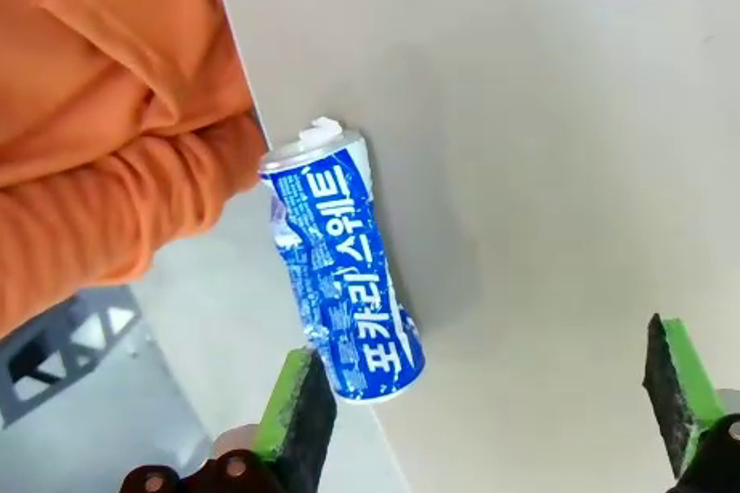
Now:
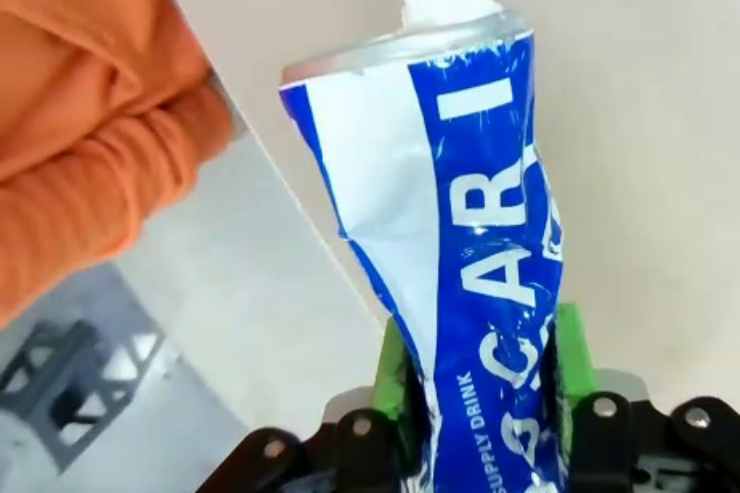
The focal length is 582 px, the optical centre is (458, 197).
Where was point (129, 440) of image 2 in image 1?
[83, 409]
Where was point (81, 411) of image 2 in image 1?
[41, 367]
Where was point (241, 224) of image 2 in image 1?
[241, 225]
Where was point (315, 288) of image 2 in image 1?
hidden
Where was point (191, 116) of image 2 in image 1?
[227, 146]
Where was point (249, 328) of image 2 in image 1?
[228, 329]
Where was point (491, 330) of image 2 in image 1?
moved
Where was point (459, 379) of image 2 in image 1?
moved
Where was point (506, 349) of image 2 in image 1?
moved
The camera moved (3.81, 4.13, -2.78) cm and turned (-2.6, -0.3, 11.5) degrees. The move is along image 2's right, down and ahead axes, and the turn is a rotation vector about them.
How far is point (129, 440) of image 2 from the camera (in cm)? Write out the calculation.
Same point in image 1: (83, 409)
Lens distortion: too large to triangulate
Estimated depth ≈ 165.5 cm
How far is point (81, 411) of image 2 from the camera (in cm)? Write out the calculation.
Same point in image 1: (41, 367)
Lens distortion: too large to triangulate
Estimated depth ≈ 147.2 cm
